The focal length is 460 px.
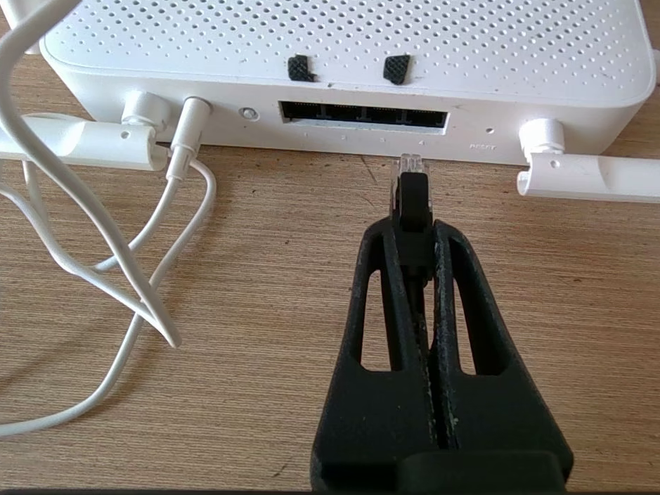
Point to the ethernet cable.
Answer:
[412,197]

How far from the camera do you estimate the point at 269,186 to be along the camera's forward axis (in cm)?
16.5

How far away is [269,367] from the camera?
138mm

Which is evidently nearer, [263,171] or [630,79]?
[630,79]

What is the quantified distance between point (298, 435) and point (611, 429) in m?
0.091

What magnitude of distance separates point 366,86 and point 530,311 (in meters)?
0.087

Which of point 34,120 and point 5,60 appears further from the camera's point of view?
point 34,120

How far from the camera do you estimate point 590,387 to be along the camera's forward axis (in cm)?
13.0

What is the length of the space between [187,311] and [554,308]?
0.384 feet

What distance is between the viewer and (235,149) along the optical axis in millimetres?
172

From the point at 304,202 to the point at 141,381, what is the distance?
0.076 meters

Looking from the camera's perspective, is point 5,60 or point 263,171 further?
point 263,171

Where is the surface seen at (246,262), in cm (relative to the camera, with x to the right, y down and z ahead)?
(-2.7, 0.5, 15.3)

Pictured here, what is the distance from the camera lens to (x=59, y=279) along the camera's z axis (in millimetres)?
154

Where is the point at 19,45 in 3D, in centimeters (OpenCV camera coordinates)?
(-4.7, -3.1, 7.4)

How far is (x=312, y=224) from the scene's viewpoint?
15.7 cm

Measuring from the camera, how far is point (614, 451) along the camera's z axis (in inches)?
4.81

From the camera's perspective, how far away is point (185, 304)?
0.486 feet
